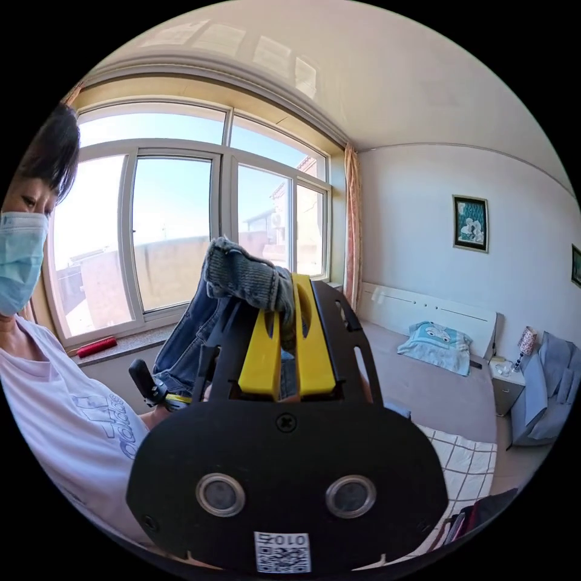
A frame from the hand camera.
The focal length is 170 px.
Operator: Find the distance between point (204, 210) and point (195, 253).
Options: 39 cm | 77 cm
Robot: 39 cm
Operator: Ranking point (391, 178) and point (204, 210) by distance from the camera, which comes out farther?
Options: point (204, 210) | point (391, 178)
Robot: point (391, 178)
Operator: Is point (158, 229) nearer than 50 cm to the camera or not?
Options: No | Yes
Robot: No
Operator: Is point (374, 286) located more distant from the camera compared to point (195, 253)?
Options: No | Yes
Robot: Yes
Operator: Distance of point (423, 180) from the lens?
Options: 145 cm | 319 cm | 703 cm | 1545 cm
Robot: 145 cm
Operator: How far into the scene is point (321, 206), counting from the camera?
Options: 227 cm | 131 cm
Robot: 227 cm
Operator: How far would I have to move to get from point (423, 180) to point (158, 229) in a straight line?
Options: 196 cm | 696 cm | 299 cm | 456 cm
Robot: 299 cm
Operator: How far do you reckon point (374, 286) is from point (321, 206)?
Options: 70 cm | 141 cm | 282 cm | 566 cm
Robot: 141 cm
